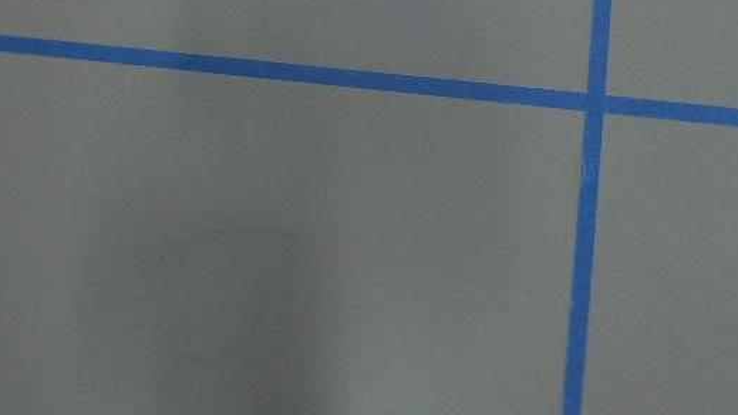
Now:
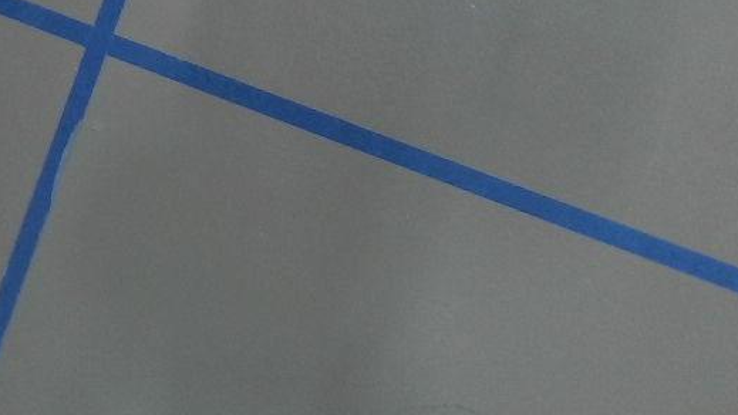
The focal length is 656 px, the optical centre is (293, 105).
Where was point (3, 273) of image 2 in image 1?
out of view
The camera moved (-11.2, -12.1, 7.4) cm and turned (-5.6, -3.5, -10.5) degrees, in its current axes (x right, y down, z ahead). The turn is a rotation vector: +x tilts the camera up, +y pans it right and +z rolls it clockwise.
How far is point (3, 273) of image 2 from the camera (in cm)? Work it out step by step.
Same point in image 1: out of view, so can't triangulate
Depth ≈ 30.0 cm
